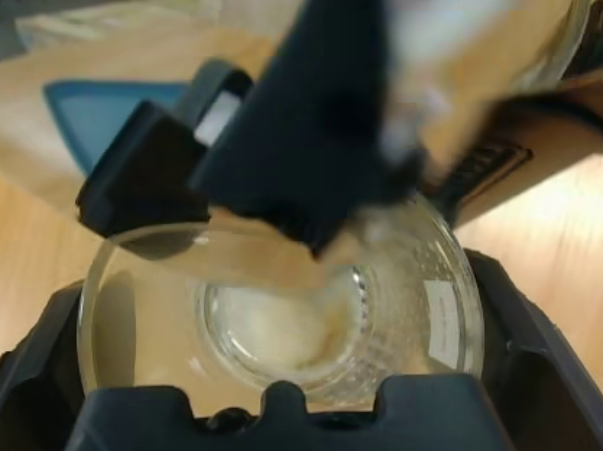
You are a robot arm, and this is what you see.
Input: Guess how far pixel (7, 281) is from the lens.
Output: 200mm
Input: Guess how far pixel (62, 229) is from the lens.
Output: 200mm
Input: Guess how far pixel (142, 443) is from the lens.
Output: 47mm
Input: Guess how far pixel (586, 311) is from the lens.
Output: 171mm
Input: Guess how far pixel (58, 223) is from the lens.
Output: 201mm
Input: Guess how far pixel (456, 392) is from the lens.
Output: 54mm
